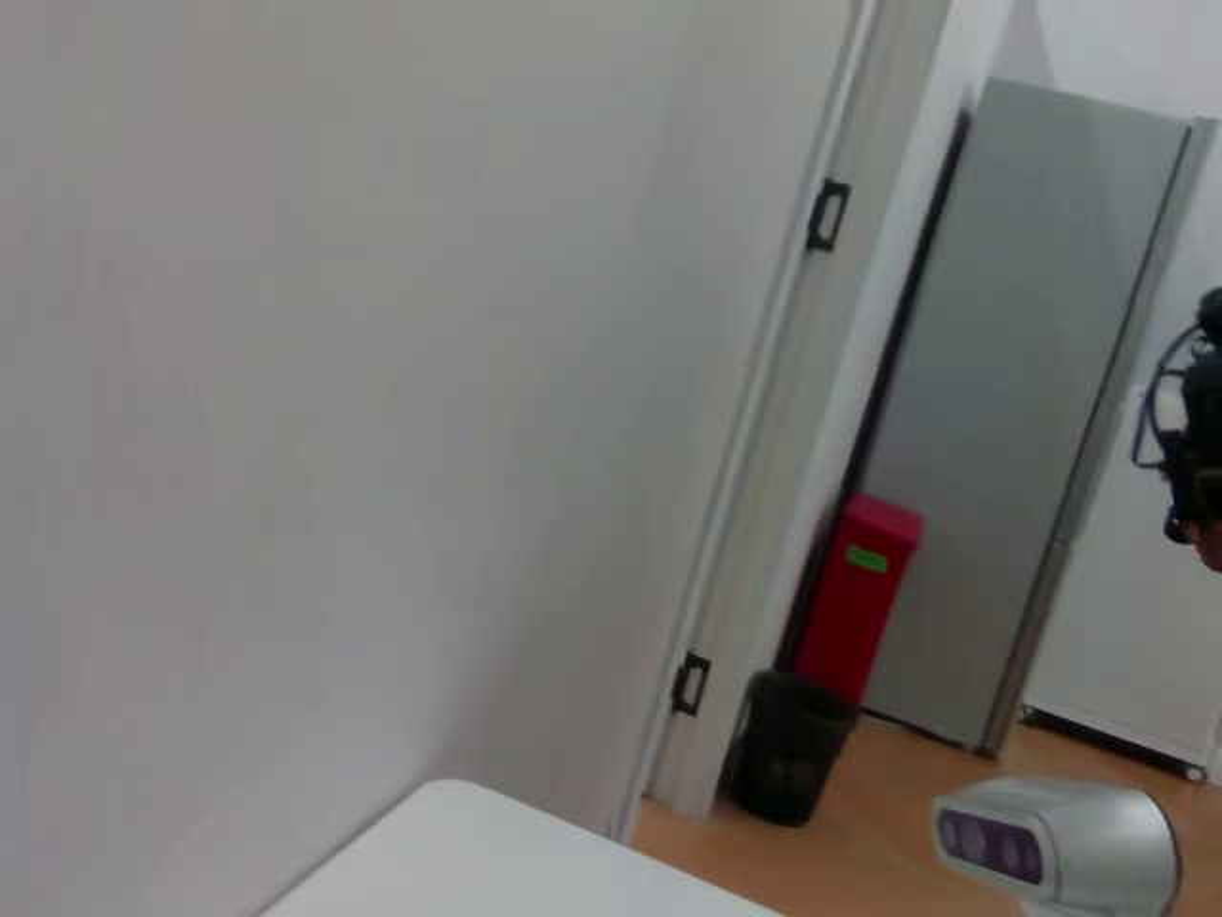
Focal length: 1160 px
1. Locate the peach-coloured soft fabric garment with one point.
I can't spot any peach-coloured soft fabric garment.
2. Tell me how long the grey door @ (1041,383) is, end to end. [meters] No need to be exact. Tell me briefly.
Around 1.6 m, longest side.
3. Locate a red bin with one point.
(858,595)
4. Give the pixel coordinates of the black bin.
(787,742)
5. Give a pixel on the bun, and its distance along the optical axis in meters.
The camera can't see the bun from here.
